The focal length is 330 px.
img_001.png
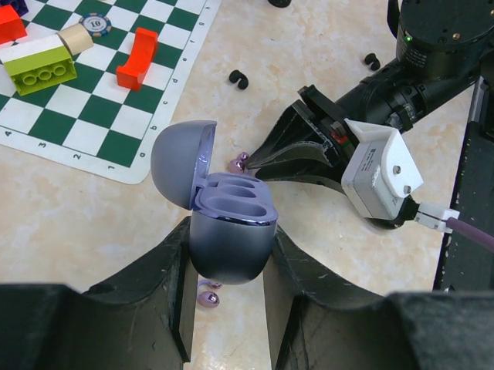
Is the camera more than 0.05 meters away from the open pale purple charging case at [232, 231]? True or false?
true
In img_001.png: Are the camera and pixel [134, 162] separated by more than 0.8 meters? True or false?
false
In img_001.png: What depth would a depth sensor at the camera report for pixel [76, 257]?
roughly 0.296 meters
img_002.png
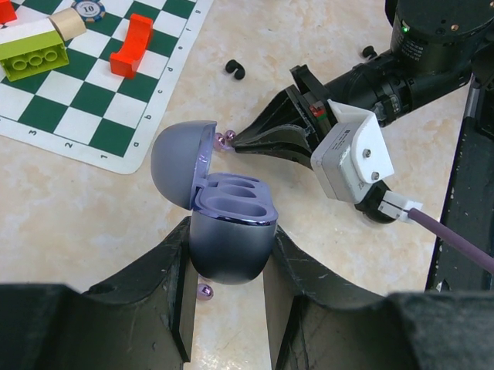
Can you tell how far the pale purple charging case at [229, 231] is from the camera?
roughly 0.094 meters
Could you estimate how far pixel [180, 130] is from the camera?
roughly 0.103 meters
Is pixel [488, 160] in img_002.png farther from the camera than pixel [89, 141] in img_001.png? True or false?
true
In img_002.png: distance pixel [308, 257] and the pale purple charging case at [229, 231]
roughly 0.025 meters
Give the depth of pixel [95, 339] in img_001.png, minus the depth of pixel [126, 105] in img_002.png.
-0.322 meters
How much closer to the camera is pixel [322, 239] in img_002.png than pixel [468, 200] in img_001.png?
0.073 meters
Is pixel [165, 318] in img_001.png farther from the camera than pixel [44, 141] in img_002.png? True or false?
false
